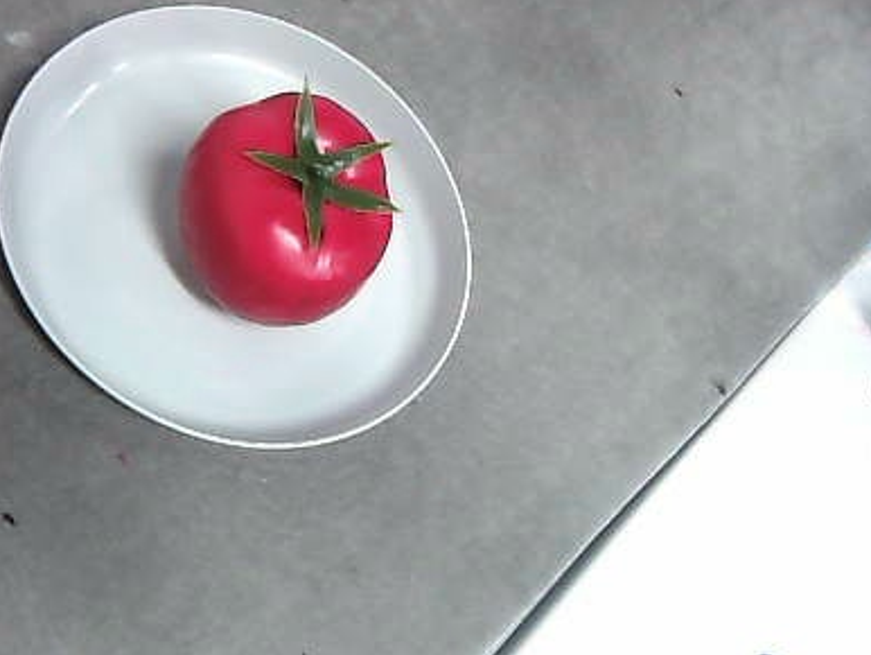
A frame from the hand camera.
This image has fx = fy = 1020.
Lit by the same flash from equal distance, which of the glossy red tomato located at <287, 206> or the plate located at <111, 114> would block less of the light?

the glossy red tomato

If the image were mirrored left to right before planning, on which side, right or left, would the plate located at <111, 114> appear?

right

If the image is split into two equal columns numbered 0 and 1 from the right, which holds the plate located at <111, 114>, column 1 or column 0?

column 1

